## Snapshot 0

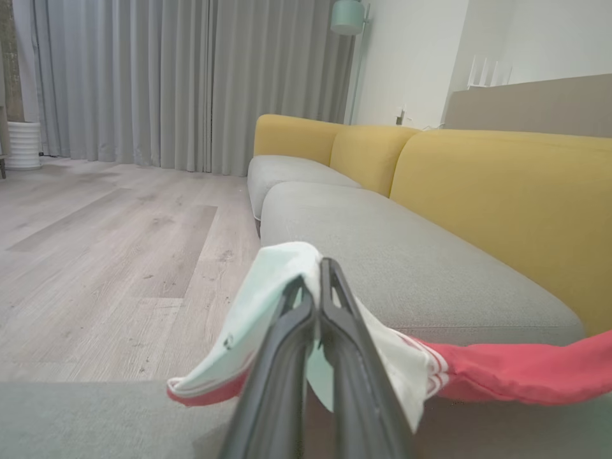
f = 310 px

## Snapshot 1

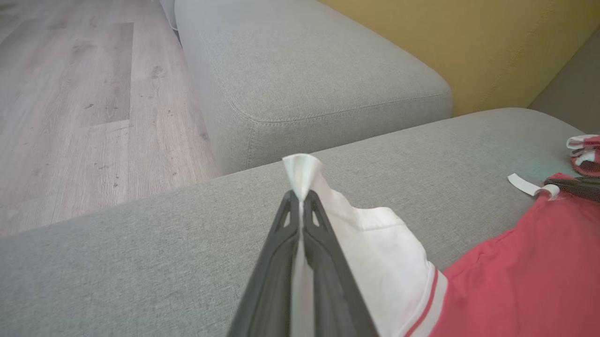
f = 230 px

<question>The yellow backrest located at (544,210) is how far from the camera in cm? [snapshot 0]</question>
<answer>72 centimeters</answer>
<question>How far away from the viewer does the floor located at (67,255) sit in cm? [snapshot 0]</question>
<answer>122 centimeters</answer>
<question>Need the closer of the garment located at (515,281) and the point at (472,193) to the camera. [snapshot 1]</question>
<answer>The garment located at (515,281)</answer>
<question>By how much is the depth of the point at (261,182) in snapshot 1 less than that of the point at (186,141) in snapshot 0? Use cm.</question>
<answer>306 centimeters</answer>
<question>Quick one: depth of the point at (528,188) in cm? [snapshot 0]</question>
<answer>77 centimeters</answer>
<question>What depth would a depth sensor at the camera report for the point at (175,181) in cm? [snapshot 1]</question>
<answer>68 centimeters</answer>
